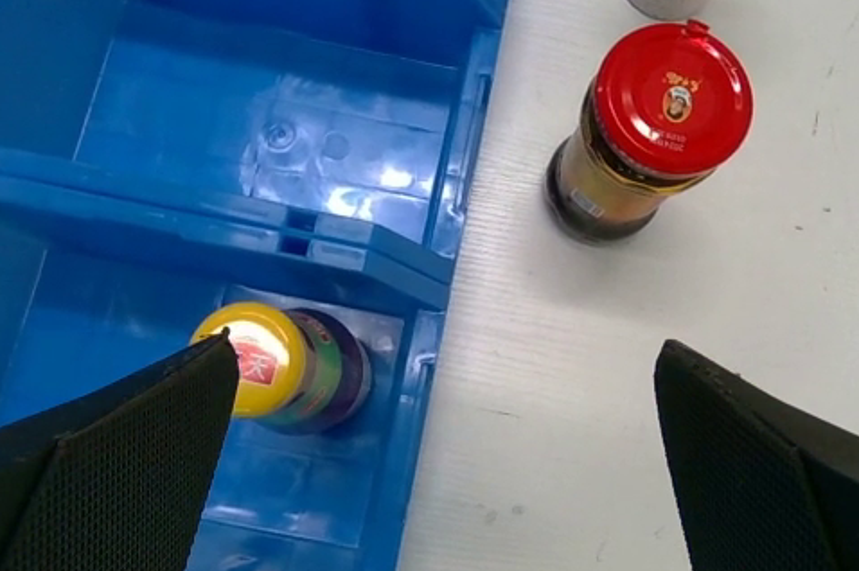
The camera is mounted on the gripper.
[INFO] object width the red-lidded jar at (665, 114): 0.059 m
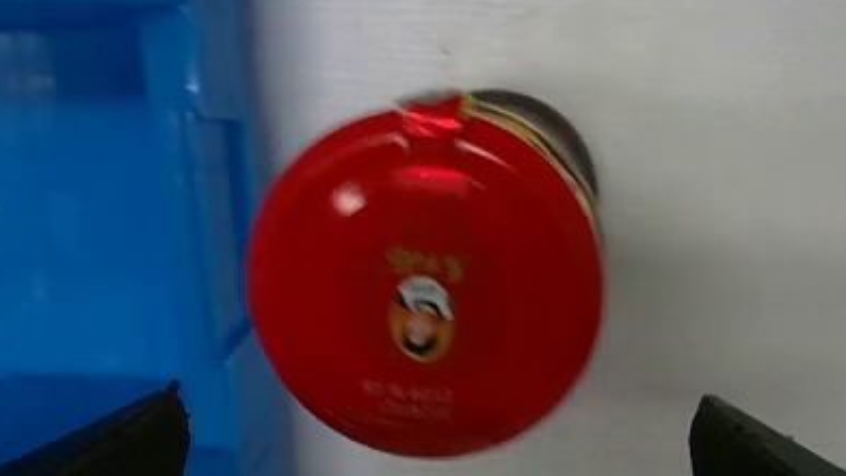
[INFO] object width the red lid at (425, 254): 0.065 m
